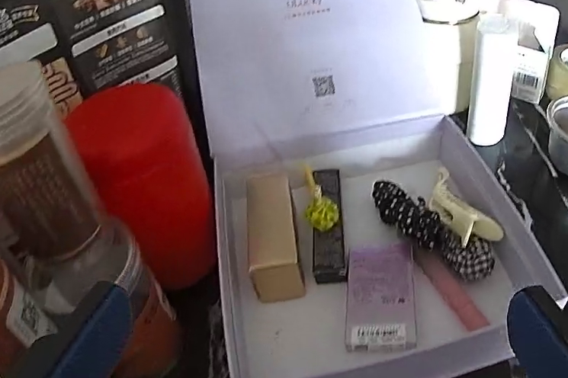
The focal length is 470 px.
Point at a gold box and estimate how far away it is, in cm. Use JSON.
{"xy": [274, 246], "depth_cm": 33.8}
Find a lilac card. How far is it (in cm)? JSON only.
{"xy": [380, 307], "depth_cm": 32.2}
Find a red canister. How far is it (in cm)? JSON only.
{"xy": [139, 177], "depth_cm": 29.2}
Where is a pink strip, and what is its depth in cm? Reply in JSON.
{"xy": [451, 297], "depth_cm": 32.8}
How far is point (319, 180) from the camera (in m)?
0.426
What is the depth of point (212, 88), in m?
0.421
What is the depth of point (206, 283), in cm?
37.3
